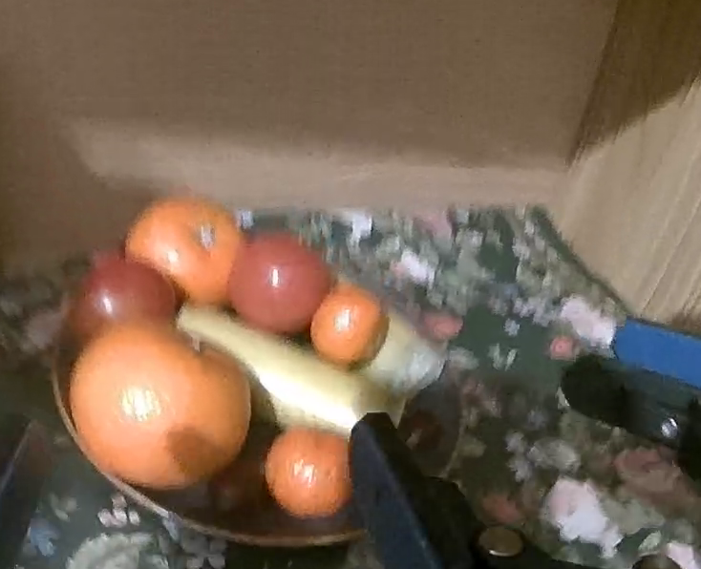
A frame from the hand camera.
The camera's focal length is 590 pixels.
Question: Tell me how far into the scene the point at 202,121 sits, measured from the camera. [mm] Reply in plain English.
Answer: I'd say 360 mm.

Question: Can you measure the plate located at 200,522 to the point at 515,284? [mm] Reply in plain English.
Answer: Estimated: 329 mm.

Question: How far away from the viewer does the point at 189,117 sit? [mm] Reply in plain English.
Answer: Somewhere near 354 mm.

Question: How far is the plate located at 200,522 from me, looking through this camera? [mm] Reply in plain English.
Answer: About 190 mm.

